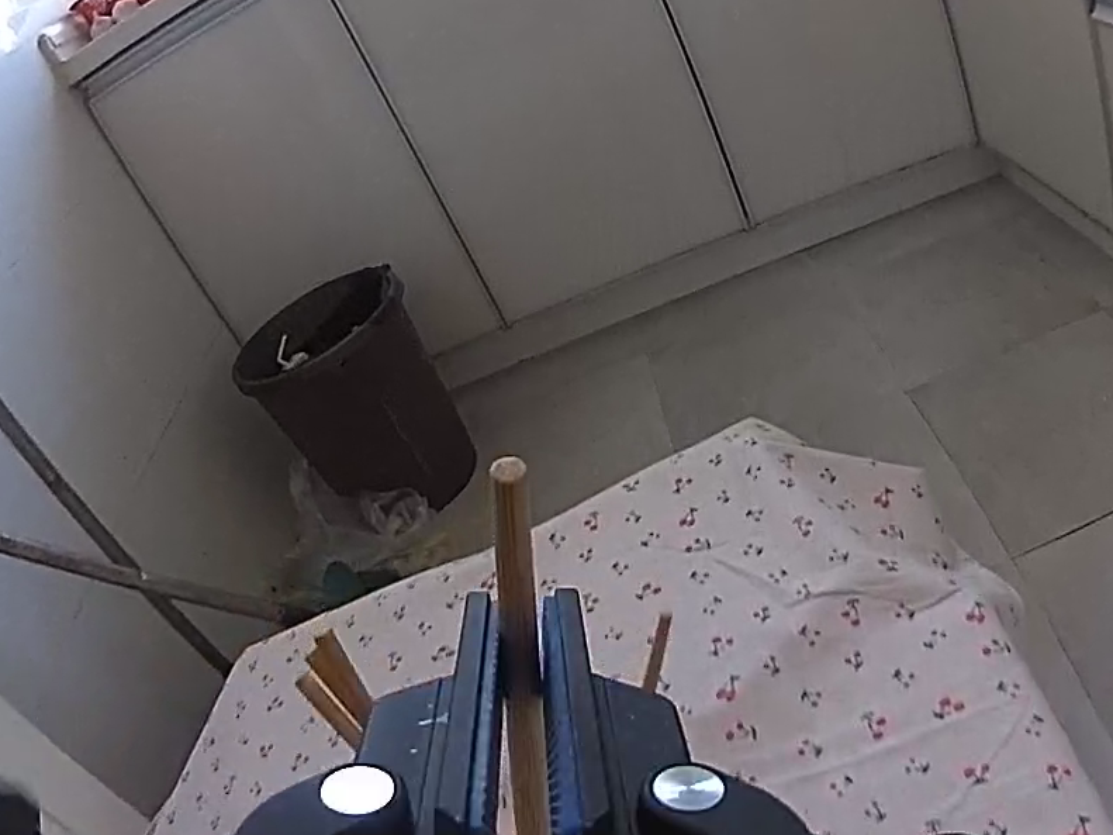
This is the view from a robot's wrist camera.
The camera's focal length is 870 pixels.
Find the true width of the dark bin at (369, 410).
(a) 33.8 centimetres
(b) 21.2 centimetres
b

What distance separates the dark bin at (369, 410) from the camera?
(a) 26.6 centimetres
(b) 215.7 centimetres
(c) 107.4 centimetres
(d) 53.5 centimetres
c

